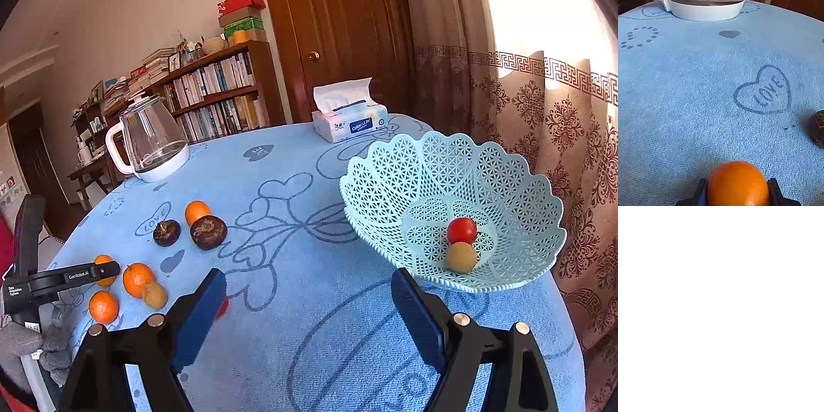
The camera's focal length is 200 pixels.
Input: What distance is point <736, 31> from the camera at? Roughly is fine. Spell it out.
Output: Twenty-nine centimetres.
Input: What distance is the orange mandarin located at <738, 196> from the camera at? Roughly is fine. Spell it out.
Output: Nine centimetres.
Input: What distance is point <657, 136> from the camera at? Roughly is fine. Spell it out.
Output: Fifteen centimetres.
